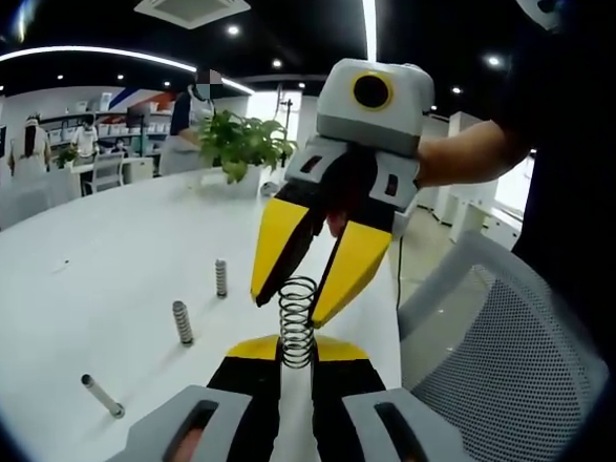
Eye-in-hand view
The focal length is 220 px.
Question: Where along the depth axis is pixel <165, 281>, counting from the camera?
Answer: 11.1 inches

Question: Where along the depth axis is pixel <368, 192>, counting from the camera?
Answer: 4.3 inches

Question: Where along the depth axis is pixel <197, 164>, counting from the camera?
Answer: 51.1 inches

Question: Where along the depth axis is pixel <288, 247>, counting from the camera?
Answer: 3.3 inches

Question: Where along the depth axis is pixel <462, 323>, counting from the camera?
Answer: 8.3 inches

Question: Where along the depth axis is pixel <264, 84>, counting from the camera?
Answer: 183.7 inches

